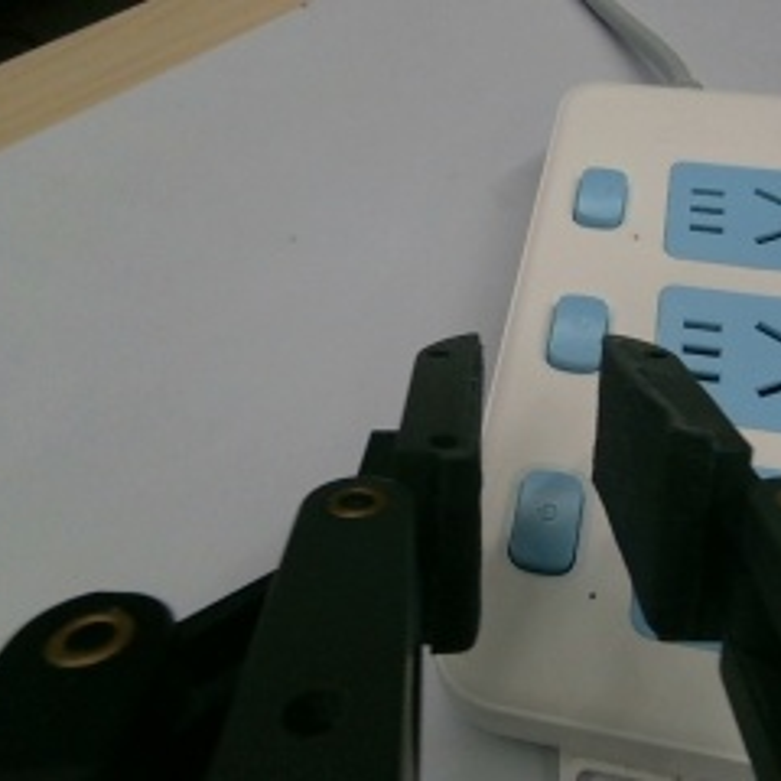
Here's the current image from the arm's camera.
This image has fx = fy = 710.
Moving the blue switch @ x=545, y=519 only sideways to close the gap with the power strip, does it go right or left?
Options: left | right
right
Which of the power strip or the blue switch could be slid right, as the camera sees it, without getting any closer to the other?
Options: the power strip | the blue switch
the power strip
